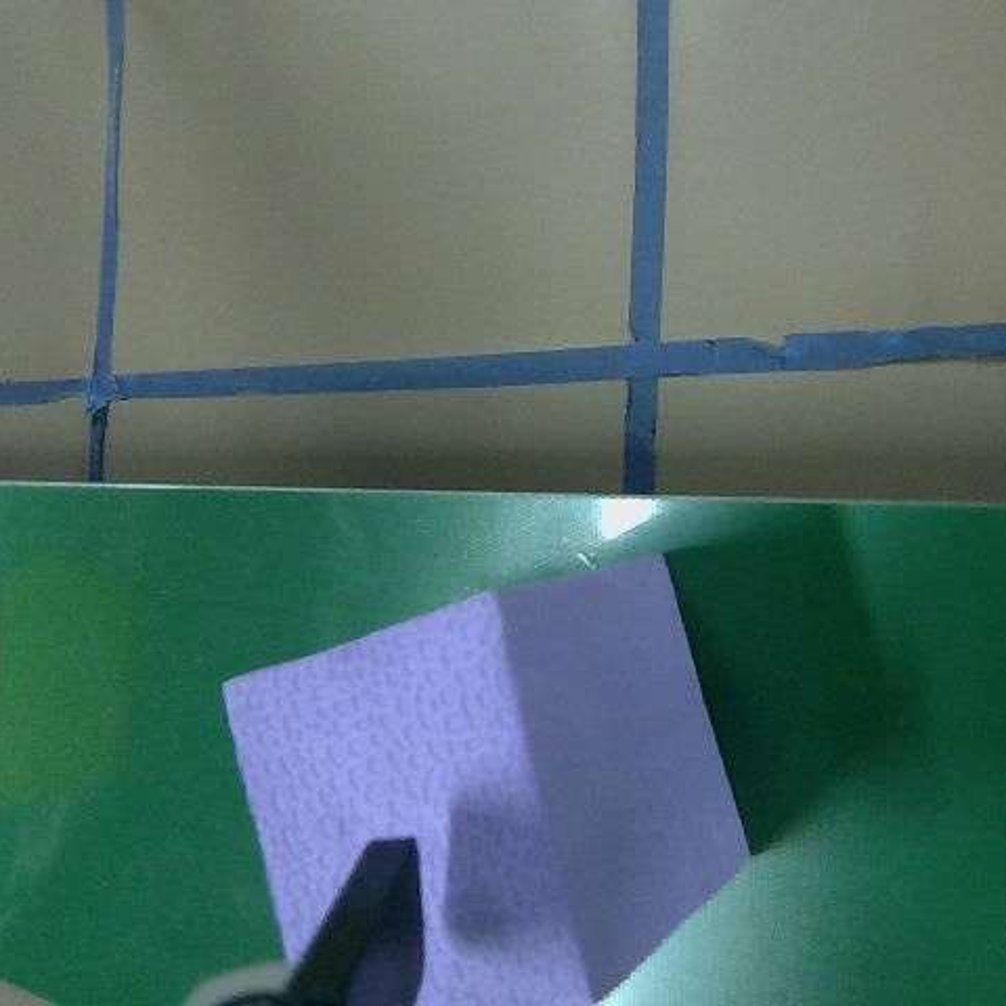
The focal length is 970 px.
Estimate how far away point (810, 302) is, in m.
0.255
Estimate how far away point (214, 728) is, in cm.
25.0
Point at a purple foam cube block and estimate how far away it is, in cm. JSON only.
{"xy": [520, 728], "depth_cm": 14.7}
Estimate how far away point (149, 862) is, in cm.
26.0
